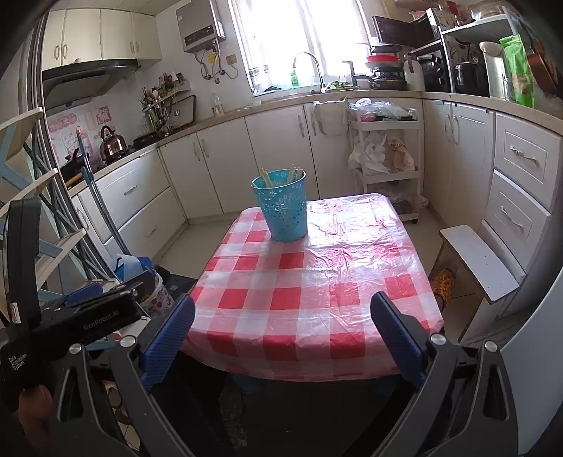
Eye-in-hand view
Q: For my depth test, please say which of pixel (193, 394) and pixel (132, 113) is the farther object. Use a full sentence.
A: For pixel (193, 394) versus pixel (132, 113), the deeper object is pixel (132, 113).
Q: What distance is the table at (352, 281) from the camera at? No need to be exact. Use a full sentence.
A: From the lens, the table at (352, 281) is about 40 cm away.
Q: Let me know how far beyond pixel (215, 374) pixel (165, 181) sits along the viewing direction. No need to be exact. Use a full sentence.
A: Depth-wise, pixel (165, 181) exceeds pixel (215, 374) by 104 cm.
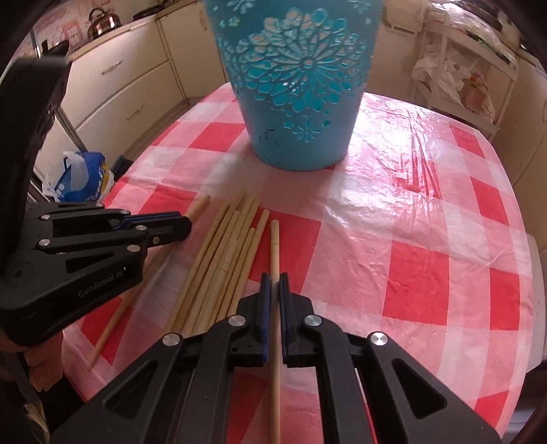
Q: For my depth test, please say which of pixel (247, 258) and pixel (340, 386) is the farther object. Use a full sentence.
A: For pixel (247, 258) versus pixel (340, 386), the deeper object is pixel (247, 258).
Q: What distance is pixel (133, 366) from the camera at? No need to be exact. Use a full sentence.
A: From the lens, pixel (133, 366) is about 5 cm away.
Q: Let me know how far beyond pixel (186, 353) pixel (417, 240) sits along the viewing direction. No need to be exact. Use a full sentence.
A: Depth-wise, pixel (417, 240) exceeds pixel (186, 353) by 7 cm.
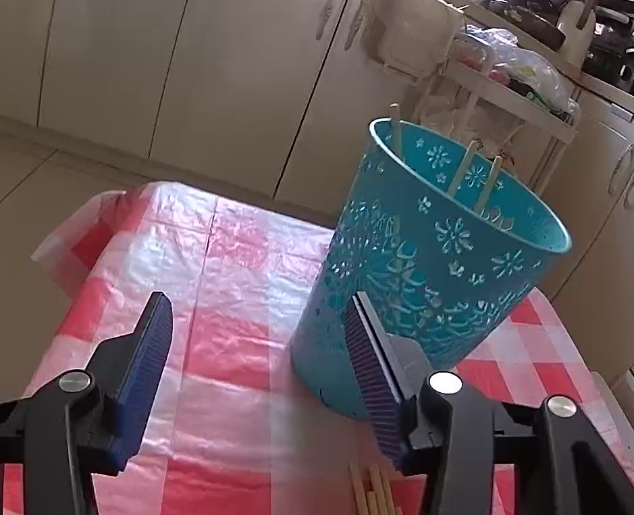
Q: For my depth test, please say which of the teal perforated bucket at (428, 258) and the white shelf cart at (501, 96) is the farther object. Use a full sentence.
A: For the teal perforated bucket at (428, 258) versus the white shelf cart at (501, 96), the deeper object is the white shelf cart.
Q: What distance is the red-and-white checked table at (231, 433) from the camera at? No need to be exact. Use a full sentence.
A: From the lens, the red-and-white checked table at (231, 433) is about 22 cm away.
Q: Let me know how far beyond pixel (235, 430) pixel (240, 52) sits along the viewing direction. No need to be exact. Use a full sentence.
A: Depth-wise, pixel (240, 52) exceeds pixel (235, 430) by 71 cm.
